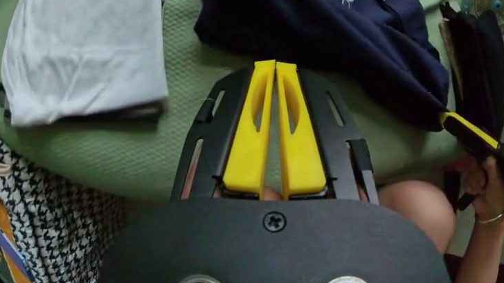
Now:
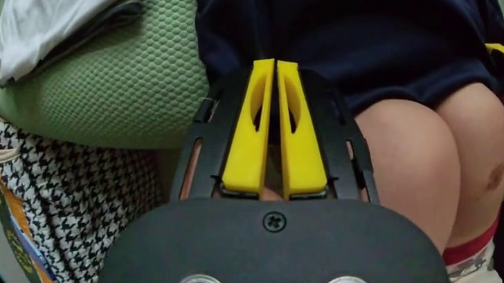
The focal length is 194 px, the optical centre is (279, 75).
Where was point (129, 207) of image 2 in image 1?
[98, 225]
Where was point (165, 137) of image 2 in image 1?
[163, 200]
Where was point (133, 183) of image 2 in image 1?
[104, 204]
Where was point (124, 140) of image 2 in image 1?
[127, 195]
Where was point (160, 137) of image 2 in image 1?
[159, 199]
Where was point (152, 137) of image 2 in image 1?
[152, 198]
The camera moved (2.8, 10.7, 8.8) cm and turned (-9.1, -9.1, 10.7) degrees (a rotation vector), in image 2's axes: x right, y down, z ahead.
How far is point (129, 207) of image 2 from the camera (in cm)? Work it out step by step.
Same point in image 1: (98, 225)
Lens distortion: too large to triangulate
Depth ≈ 35.6 cm
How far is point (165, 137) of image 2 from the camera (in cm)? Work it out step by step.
Same point in image 1: (163, 200)
Lens distortion: too large to triangulate
Depth ≈ 19.4 cm
